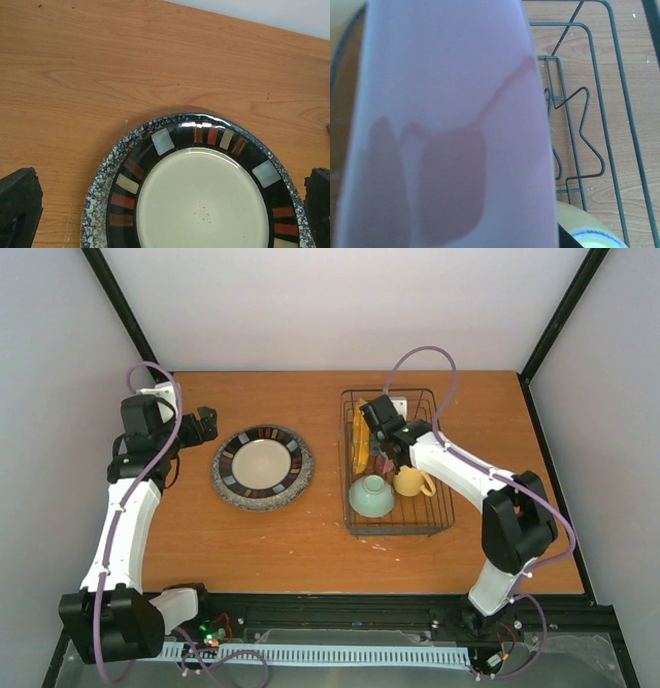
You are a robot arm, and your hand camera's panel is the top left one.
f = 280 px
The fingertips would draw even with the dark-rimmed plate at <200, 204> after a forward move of 0.17 metres.
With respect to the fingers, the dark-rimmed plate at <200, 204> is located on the right.
